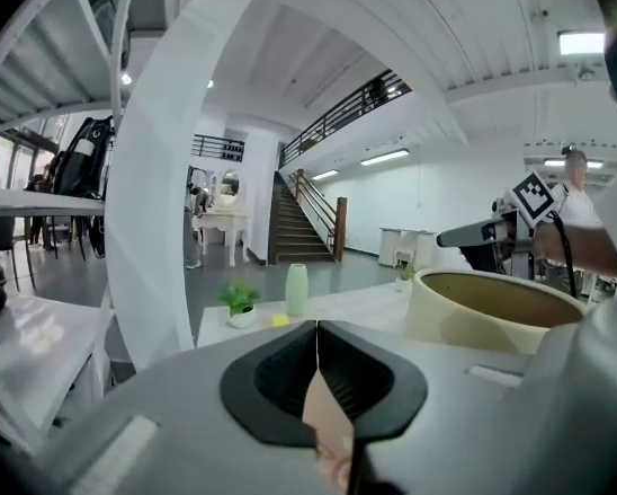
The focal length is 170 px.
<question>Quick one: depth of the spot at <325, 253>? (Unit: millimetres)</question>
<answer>I'd estimate 3499 millimetres.</answer>
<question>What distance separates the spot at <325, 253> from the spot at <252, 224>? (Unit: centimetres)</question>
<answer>Somewhere around 156.8 centimetres.</answer>
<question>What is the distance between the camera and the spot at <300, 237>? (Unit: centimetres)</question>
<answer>Roughly 362.5 centimetres from the viewpoint.</answer>
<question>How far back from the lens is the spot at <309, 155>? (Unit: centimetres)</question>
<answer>425.1 centimetres, roughly.</answer>
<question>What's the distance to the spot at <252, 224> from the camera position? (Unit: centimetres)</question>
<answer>Around 313.8 centimetres.</answer>
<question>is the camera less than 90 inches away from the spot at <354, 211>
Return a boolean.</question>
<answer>False</answer>
